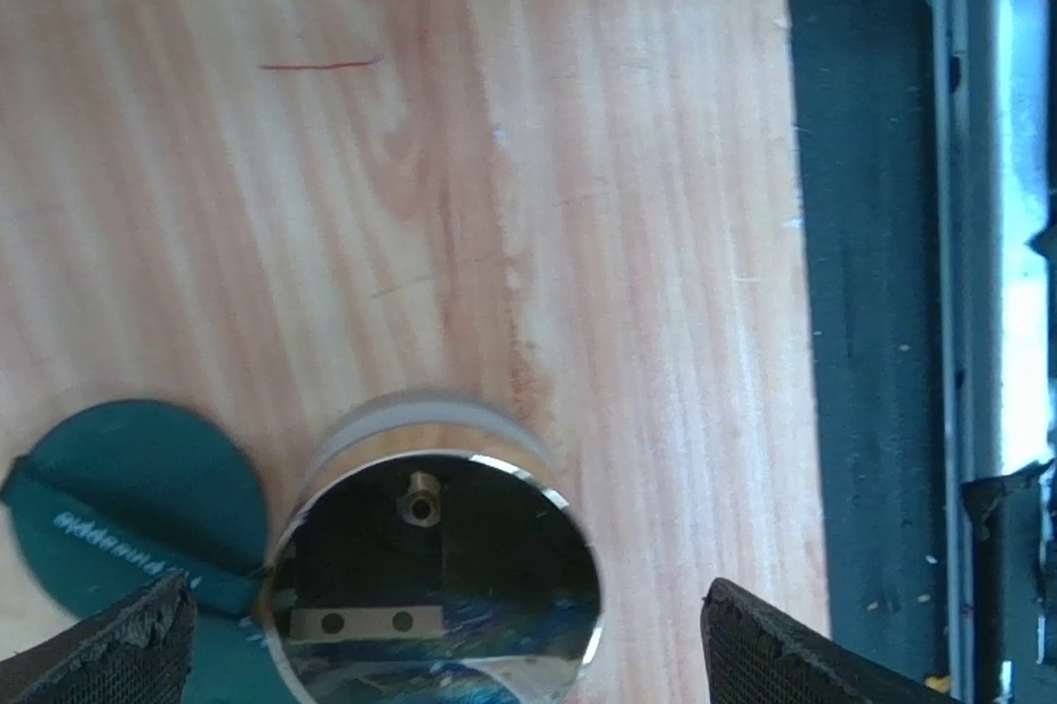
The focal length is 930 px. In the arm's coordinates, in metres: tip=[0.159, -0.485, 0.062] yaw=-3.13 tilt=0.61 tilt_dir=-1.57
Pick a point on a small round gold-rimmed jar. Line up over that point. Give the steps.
Small round gold-rimmed jar: at (438, 575)
Going straight down, the gripper lands at: (446, 606)
Error right in the picture ≈ -0.001 m
Error up in the picture ≈ 0.005 m
Picture right, in the arm's axes = (cos(yaw), sin(yaw)) = (cos(-3.13), sin(-3.13)) = (-1.000, -0.012)
Picture up, in the arm's axes = (-sin(yaw), cos(yaw)) = (0.012, -1.000)
Move = error right × picture right + error up × picture up = -0.001 × (-1.000, -0.012) + 0.005 × (0.012, -1.000) = (0.001, -0.005) m
Target = tip + move = (0.159, -0.485) + (0.001, -0.005) = (0.160, -0.490) m
Distance to move = √(0.001² + (-0.005)²) = 0.005 m
Already lined up (within 0.02 m)? 0.005 < 0.02, so yes
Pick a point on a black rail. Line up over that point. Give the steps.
Black rail: at (898, 289)
Going straight down, the gripper lands at: (446, 606)
Error right in the picture ≈ 0.099 m
Error up in the picture ≈ 0.047 m
Picture right, in the arm's axes = (cos(yaw), sin(yaw)) = (cos(-3.13), sin(-3.13)) = (-1.000, -0.012)
Picture up, in the arm's axes = (-sin(yaw), cos(yaw)) = (0.012, -1.000)
Move = error right × picture right + error up × picture up = 0.099 × (-1.000, -0.012) + 0.047 × (0.012, -1.000) = (-0.098, -0.048) m
Target = tip + move = (0.159, -0.485) + (-0.098, -0.048) = (0.061, -0.533) m
Distance to move = √((-0.098)² + (-0.048)²) = 0.109 m
Already lined up (within 0.02 m)? 0.109 ≥ 0.02, so no
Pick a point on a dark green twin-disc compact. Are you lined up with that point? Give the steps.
Dark green twin-disc compact: at (138, 526)
Going straight down, the gripper lands at: (446, 606)
Error right in the picture ≈ -0.062 m
Error up in the picture ≈ 0.000 m
Picture right, in the arm's axes = (cos(yaw), sin(yaw)) = (cos(-3.13), sin(-3.13)) = (-1.000, -0.012)
Picture up, in the arm's axes = (-sin(yaw), cos(yaw)) = (0.012, -1.000)
Move = error right × picture right + error up × picture up = -0.062 × (-1.000, -0.012) + 0.000 × (0.012, -1.000) = (0.062, 0.001) m
Target = tip + move = (0.159, -0.485) + (0.062, 0.001) = (0.221, -0.484) m
Distance to move = √(0.062² + 0.001²) = 0.062 m
Lined up (within 0.02 m)? 0.062 ≥ 0.02, so no
